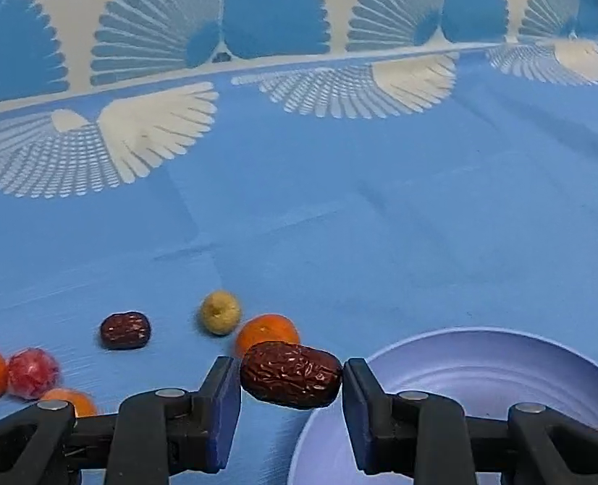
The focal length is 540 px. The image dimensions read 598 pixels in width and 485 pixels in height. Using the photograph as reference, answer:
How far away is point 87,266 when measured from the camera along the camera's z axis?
0.370m

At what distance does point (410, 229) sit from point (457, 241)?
0.037m

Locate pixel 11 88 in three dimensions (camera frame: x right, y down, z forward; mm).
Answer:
(-290, -156, 474)

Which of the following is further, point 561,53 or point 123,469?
point 561,53

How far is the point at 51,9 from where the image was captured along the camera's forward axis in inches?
18.06

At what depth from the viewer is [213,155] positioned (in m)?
0.471

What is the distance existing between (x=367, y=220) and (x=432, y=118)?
180mm

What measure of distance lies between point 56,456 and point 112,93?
1.669ft

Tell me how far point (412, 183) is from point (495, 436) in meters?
0.367

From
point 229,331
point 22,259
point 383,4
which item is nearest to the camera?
point 229,331

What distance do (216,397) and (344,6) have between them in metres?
0.577

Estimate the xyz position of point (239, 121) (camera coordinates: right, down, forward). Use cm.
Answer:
(-5.7, -11.8, 51.1)

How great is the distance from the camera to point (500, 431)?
9.4cm

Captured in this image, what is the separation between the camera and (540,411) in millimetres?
90

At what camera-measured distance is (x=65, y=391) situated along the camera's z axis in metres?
0.255

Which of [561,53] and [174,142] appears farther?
[561,53]

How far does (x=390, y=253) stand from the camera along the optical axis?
380 mm

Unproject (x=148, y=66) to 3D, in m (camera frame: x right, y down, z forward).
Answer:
(-0.158, -0.186, 0.531)

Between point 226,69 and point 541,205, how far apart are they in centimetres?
35.8

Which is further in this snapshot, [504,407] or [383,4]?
[383,4]

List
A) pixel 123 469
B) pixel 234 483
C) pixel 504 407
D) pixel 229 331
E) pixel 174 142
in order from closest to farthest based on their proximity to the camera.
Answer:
1. pixel 123 469
2. pixel 234 483
3. pixel 504 407
4. pixel 229 331
5. pixel 174 142

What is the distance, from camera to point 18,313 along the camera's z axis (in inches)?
13.14

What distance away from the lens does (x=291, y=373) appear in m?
0.144
